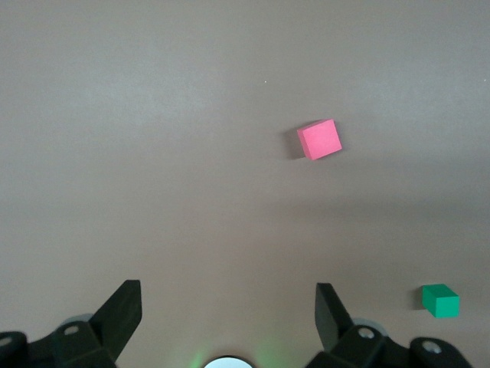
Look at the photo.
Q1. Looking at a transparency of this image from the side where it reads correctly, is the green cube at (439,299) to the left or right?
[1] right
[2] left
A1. [1]

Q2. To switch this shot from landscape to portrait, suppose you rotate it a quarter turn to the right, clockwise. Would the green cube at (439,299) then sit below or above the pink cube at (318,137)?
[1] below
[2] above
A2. [1]

